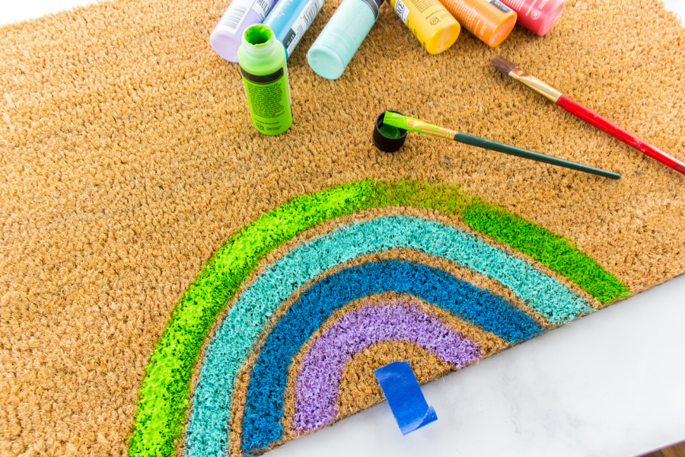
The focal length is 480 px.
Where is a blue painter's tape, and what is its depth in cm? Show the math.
Pixel: (404, 396)
Endpoints: (387, 364), (421, 426)
Span in the image = sqrt((421 - 387)^2 + (426 - 364)^2) = 71 px
Real span: about 5.3 cm
Distance from the camera = focal length * real span / span in the image = 480 * 5.3 / 71 = 35.8 cm
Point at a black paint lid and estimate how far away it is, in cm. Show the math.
Pixel: (386, 139)
Endpoints: (377, 117), (395, 150)
Span in the image = sqrt((395 - 377)^2 + (150 - 117)^2) = 38 px
Real span: about 3.3 cm
Distance from the camera = focal length * real span / span in the image = 480 * 3.3 / 38 = 41.7 cm
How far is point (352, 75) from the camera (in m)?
0.472
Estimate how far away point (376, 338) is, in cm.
37.8
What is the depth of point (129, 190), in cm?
42.5
